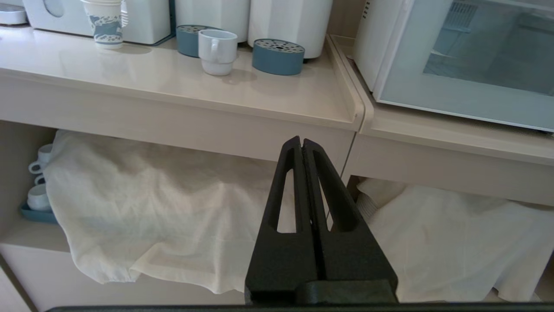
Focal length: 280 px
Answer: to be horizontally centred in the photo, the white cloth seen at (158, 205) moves right.
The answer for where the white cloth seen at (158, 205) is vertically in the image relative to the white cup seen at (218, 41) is down.
